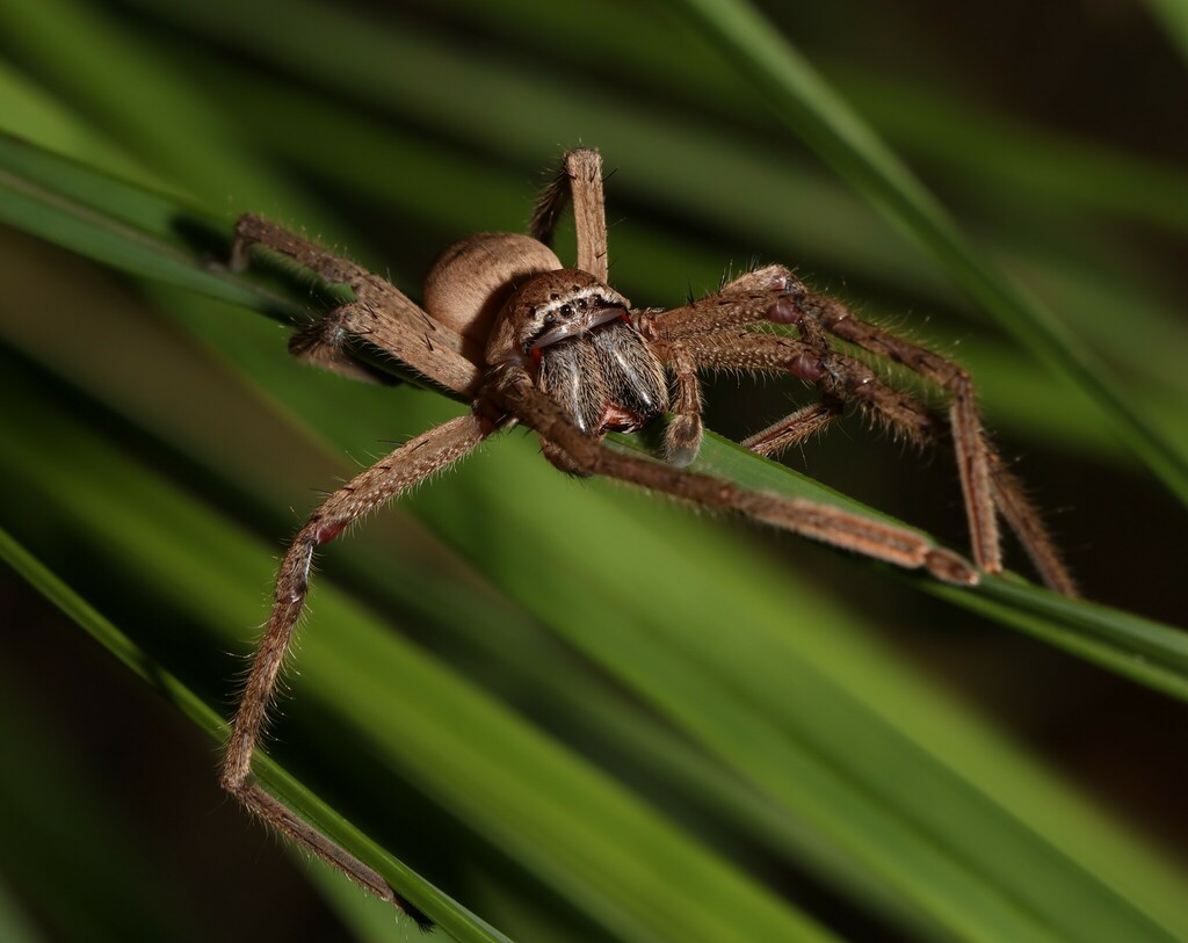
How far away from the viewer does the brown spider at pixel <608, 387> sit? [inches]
~5.5 inches.

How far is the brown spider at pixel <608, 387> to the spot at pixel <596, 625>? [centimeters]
~2.8 centimeters.

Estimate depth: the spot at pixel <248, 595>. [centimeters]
~13.0 centimeters.

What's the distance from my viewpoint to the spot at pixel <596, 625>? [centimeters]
~11.9 centimeters.

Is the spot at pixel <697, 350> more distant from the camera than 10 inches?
Nope.

